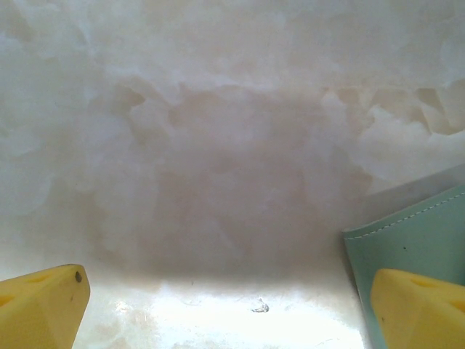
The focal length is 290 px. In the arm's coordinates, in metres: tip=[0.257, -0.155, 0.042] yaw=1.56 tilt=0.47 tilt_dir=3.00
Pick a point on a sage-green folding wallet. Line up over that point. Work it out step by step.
Sage-green folding wallet: at (420, 239)
Spot straight below the gripper: (225, 255)
Error right in the picture ≈ 0.079 m
Error up in the picture ≈ 0.010 m
Picture right, in the arm's axes = (cos(yaw), sin(yaw)) = (cos(1.56), sin(1.56)) = (0.011, 1.000)
Picture up, in the arm's axes = (-sin(yaw), cos(yaw)) = (-1.000, 0.011)
Move = error right * picture right + error up * picture up = 0.079 * (0.011, 1.000) + 0.010 * (-1.000, 0.011) = (-0.009, 0.079) m
Goal = tip + move = (0.257, -0.155) + (-0.009, 0.079) = (0.248, -0.076) m
Length of the move = sqrt((-0.009)^2 + 0.079^2) = 0.080 m
Lined up to begin with (within 0.02 m)? 0.080 >= 0.02, so no
